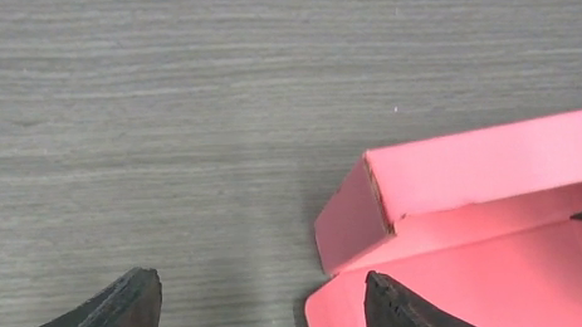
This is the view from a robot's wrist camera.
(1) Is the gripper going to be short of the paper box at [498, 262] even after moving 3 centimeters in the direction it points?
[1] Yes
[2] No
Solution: 1
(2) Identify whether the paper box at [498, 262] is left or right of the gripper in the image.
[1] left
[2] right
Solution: 2
